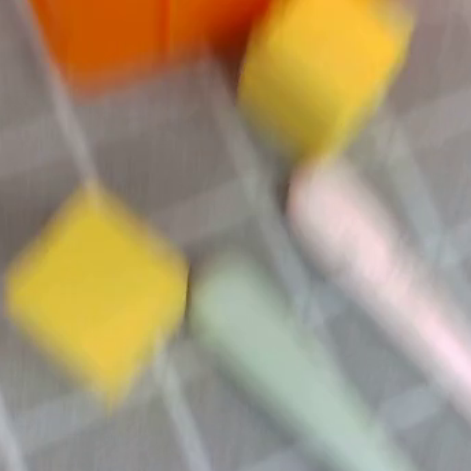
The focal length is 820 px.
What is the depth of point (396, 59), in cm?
27.1
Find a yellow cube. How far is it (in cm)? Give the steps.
Pixel: (326, 54)
Endpoints: (268, 14), (380, 98)
Apparent size = sqrt((380 - 268)**2 + (98 - 14)**2) = 140 px
Real size ~ 4.5 cm
Depth = focal length * real size / apparent size = 820 * 4.5 / 140 = 26.4 cm
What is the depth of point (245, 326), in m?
0.27
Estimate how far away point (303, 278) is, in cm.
27.9
